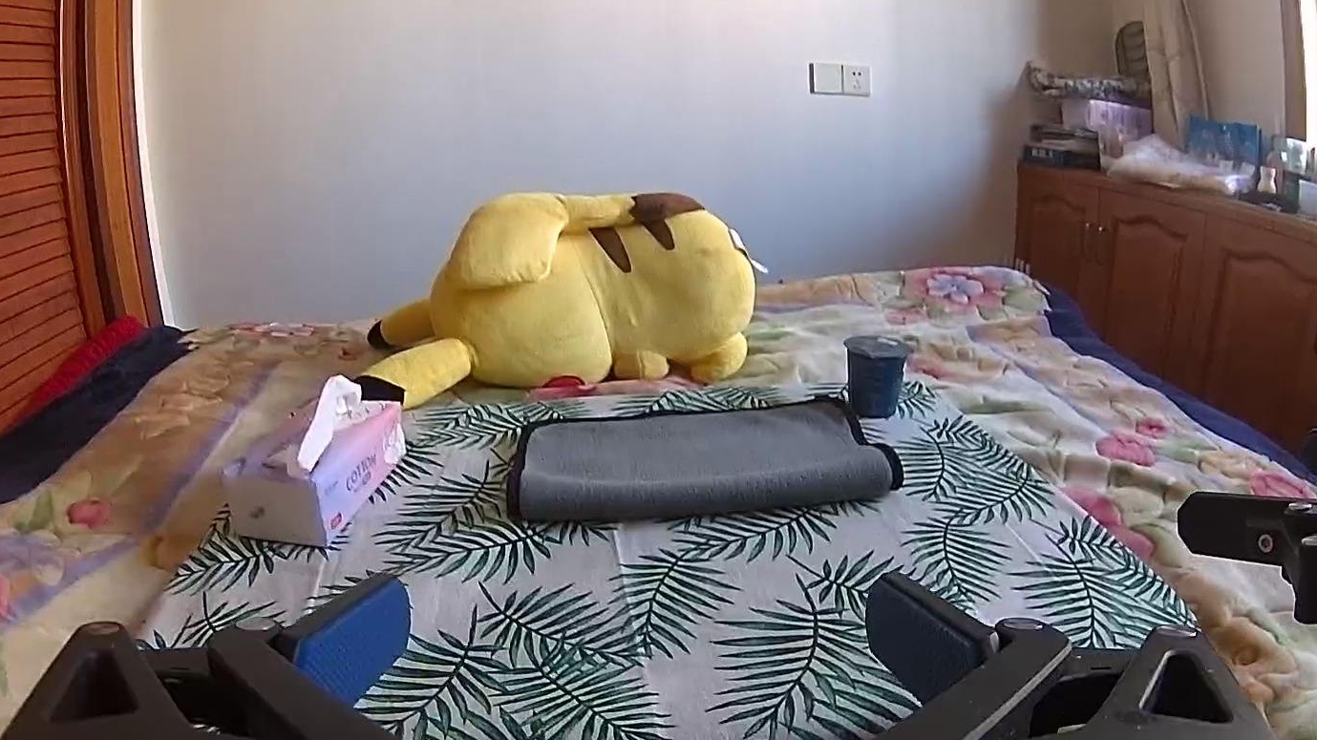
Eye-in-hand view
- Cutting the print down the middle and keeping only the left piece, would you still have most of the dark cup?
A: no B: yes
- A
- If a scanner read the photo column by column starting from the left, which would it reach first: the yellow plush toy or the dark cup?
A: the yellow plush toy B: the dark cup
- A
